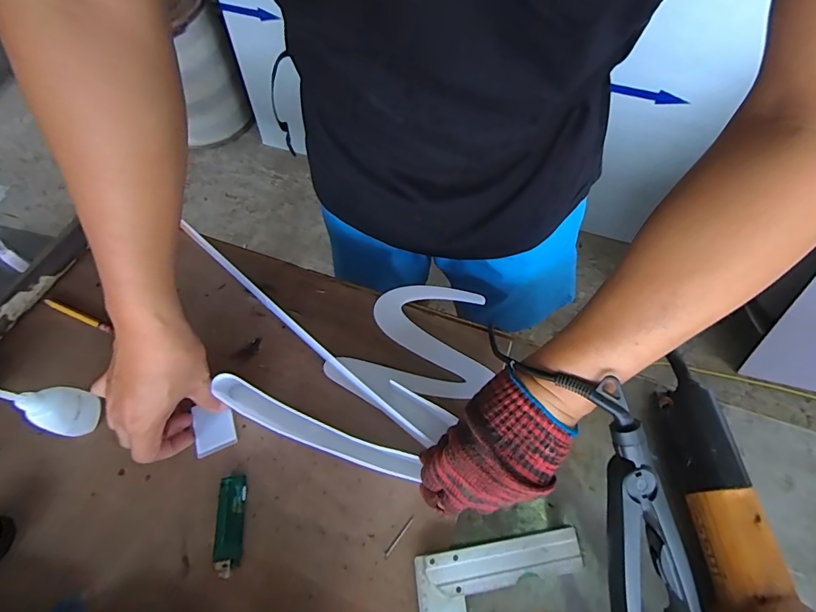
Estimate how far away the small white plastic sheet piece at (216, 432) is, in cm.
44.2
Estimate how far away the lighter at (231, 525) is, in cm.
39.9
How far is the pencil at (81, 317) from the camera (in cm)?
50.5
